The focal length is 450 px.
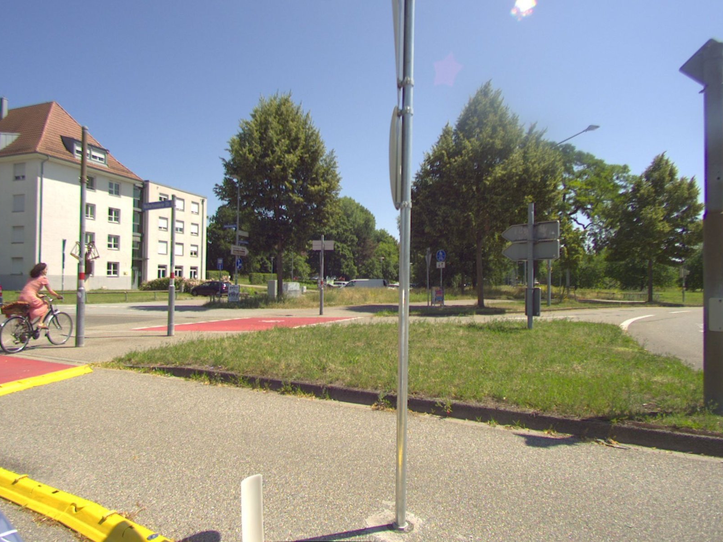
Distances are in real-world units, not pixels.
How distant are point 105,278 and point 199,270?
49.0 ft

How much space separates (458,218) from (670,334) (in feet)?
36.5

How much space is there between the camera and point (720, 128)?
4766mm

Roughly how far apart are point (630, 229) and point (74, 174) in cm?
4777

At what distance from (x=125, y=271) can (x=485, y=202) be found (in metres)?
39.1

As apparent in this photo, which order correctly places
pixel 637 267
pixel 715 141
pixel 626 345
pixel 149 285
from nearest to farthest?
pixel 715 141, pixel 626 345, pixel 149 285, pixel 637 267

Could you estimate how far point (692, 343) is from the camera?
11.5m

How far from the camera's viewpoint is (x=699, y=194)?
36.1m

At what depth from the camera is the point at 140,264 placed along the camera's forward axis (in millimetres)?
49378

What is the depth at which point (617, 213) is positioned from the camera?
123 feet

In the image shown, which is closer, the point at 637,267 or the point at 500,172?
the point at 500,172

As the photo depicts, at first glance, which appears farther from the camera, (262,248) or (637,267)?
(637,267)

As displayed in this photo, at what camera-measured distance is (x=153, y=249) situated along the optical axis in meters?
49.8

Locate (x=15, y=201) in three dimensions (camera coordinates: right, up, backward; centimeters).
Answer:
(-3072, 596, -3780)

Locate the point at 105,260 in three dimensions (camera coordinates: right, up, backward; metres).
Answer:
(-25.77, 1.02, -43.52)

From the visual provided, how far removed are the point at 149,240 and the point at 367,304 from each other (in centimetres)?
3278

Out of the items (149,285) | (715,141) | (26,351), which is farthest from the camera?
(149,285)

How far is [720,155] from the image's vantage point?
4.78 m

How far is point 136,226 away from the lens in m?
46.3

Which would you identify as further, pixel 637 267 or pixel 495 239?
pixel 637 267

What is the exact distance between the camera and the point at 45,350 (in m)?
8.61

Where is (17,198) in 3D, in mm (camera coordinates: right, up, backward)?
(-30370, 6270, -37709)

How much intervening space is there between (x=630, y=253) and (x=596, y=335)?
3121 centimetres
